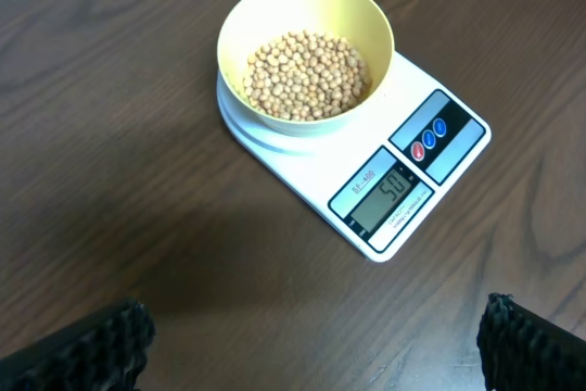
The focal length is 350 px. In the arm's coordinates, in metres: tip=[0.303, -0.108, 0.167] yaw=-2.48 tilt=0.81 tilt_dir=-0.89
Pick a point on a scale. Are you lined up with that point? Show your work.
Scale: pixel (374, 172)
Where the gripper would land if lowered vertically: (320, 324)
Error right in the image ≈ 0.041 m
Error up in the image ≈ 0.111 m
Image right, in the arm's axes = (cos(yaw), sin(yaw)) = (cos(-2.48), sin(-2.48)) = (-0.789, -0.614)
Image up, in the arm's axes = (-sin(yaw), cos(yaw)) = (0.614, -0.789)
Move = error right × image right + error up × image up = 0.041 × (-0.789, -0.614) + 0.111 × (0.614, -0.789) = (0.036, -0.113) m
Target = tip + move = (0.303, -0.108) + (0.036, -0.113) = (0.339, -0.221) m
Length of the move = √(0.036² + (-0.113)²) = 0.119 m
Lined up (within 0.02 m)? 0.119 ≥ 0.02, so no
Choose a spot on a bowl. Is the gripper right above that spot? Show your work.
Bowl: pixel (262, 20)
Where the gripper would land if lowered vertically: (320, 324)
Error right in the image ≈ -0.045 m
Error up in the image ≈ 0.215 m
Image right, in the arm's axes = (cos(yaw), sin(yaw)) = (cos(-2.48), sin(-2.48)) = (-0.789, -0.614)
Image up, in the arm's axes = (-sin(yaw), cos(yaw)) = (0.614, -0.789)
Move = error right × image right + error up × image up = -0.045 × (-0.789, -0.614) + 0.215 × (0.614, -0.789) = (0.168, -0.142) m
Target = tip + move = (0.303, -0.108) + (0.168, -0.142) = (0.471, -0.250) m
Length of the move = √(0.168² + (-0.142)²) = 0.220 m
Lined up (within 0.02 m)? 0.220 ≥ 0.02, so no
